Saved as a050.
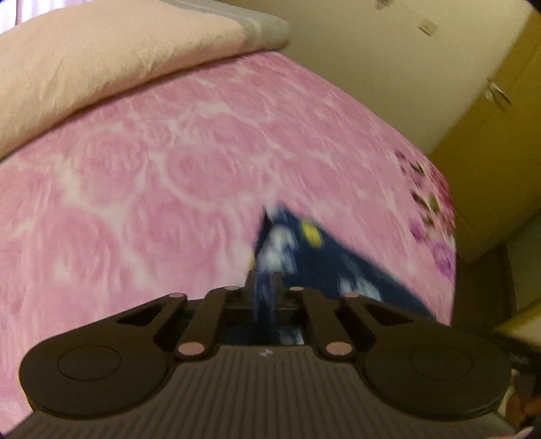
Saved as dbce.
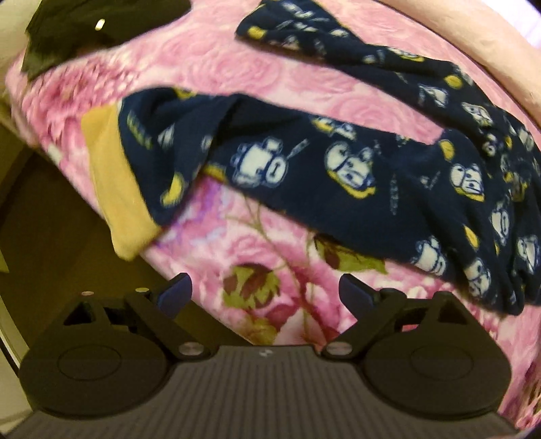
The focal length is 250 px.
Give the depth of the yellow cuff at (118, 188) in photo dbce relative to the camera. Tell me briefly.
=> Approximately 0.226 meters.
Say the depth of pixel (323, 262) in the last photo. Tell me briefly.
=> Maybe 0.233 meters.
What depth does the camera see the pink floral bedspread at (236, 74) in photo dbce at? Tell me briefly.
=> 0.298 meters.
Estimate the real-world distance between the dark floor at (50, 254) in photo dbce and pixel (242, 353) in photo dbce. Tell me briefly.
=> Best guess: 1.124 meters.
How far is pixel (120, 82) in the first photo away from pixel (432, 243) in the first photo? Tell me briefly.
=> Looks like 0.685 meters.
